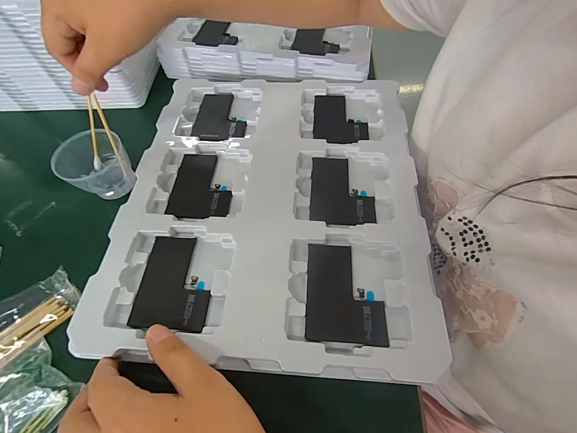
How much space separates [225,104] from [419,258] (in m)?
0.279

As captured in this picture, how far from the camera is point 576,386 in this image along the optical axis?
14.3 centimetres

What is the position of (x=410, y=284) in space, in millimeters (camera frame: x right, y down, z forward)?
(95, 54, 218)

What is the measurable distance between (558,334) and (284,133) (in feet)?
0.865

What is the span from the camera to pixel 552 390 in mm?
152

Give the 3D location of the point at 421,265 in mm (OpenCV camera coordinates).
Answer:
(108, 39, 226)

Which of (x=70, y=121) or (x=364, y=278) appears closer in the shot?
(x=364, y=278)

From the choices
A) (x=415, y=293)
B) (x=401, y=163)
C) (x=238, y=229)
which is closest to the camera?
(x=415, y=293)

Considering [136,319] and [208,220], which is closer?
[136,319]

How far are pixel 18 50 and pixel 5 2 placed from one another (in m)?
0.051

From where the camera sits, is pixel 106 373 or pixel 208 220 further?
pixel 208 220

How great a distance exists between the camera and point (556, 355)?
15.1cm

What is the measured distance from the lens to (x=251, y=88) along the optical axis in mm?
345

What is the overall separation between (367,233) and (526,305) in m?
0.112

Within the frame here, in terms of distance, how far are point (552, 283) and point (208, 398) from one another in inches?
7.89

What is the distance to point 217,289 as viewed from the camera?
0.226 meters

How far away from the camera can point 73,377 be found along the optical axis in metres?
0.211

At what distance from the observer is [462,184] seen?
0.206m

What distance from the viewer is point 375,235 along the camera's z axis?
0.784 feet

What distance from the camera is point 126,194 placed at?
0.984 ft

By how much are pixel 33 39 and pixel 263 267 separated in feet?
1.148

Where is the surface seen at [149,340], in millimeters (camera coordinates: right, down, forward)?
(-94, 84, 188)

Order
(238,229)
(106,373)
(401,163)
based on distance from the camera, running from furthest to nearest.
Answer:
(401,163), (238,229), (106,373)
